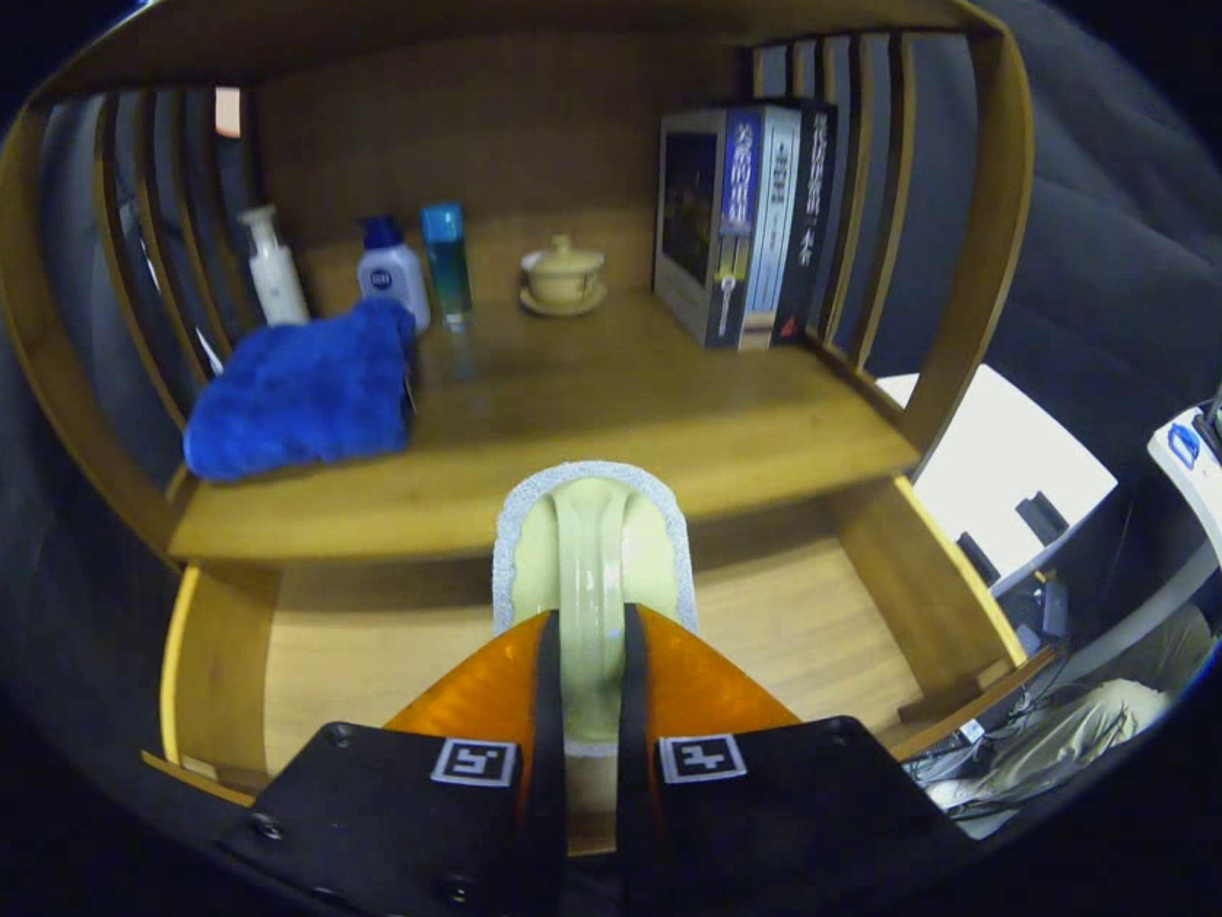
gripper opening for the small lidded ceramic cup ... 0.082 metres
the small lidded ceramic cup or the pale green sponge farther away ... the small lidded ceramic cup
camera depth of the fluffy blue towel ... 0.267 metres
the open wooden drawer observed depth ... 0.265 metres
